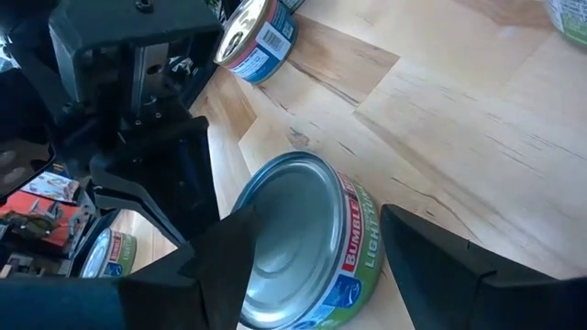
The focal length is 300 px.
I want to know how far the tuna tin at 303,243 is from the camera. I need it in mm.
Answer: Roughly 125 mm from the viewpoint.
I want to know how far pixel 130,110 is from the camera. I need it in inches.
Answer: 5.2 in.
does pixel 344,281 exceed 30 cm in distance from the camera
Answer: No.
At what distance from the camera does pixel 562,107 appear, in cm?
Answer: That's 10.6 cm.
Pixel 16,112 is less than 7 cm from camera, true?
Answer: No.
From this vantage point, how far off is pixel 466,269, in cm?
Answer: It's 6.2 cm away.
